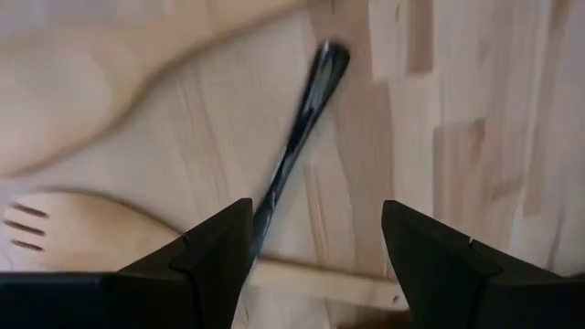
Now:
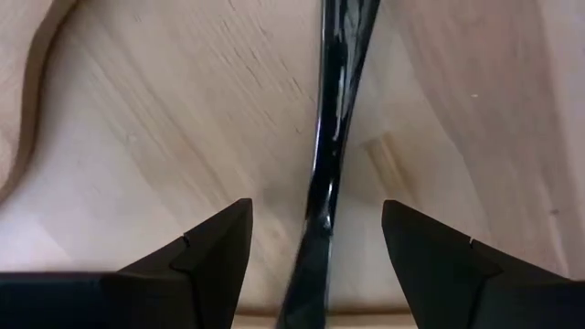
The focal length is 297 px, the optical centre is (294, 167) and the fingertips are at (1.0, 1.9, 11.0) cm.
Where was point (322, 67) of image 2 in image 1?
[295, 125]
